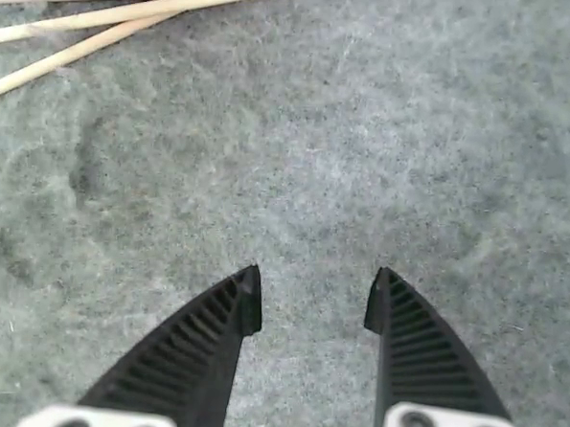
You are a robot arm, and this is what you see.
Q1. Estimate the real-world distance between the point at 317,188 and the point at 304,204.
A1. 9 mm

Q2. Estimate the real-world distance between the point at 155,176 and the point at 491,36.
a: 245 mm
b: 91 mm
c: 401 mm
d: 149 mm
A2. d

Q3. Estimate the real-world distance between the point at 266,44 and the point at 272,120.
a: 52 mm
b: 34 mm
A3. b

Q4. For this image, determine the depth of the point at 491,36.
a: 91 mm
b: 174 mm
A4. b

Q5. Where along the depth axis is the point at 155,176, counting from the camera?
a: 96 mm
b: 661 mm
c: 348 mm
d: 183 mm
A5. d

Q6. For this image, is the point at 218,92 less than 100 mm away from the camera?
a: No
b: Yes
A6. a

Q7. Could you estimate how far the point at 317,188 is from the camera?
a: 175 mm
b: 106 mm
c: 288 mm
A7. a

